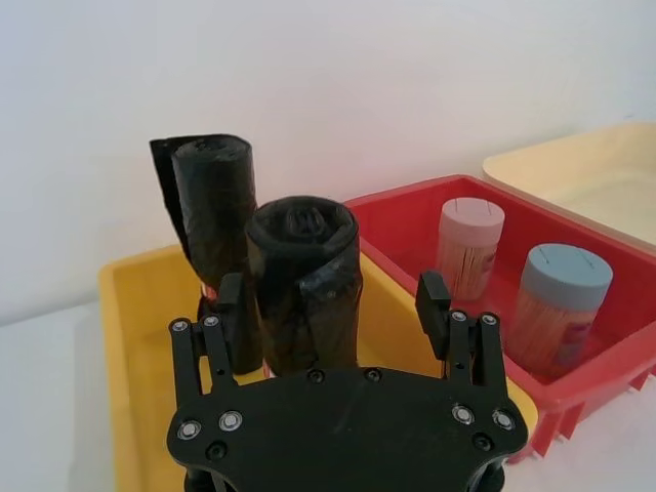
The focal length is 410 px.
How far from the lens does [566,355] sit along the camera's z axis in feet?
0.97

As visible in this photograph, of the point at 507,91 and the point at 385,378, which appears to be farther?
the point at 507,91

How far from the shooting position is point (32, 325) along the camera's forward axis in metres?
0.35

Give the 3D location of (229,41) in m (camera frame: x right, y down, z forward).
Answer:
(-0.080, -0.169, 0.328)

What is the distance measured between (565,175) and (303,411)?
0.62 meters

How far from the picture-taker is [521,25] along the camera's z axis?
488 mm

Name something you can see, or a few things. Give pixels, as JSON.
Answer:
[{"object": "garbage bag", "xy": [304, 269]}]

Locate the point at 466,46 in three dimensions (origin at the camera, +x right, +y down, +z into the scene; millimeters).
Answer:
(161, -232, 461)

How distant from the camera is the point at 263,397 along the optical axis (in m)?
0.11

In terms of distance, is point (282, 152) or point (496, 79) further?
point (496, 79)

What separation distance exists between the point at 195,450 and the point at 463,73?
1.632 ft

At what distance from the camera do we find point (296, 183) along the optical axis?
419mm

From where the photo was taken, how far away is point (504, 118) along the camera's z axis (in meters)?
0.55

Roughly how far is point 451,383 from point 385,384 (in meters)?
0.02

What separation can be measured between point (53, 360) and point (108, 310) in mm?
86

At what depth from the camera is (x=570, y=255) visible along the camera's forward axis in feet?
0.96

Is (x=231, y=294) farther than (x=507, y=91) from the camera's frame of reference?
No

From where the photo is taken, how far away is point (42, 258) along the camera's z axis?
0.35 meters
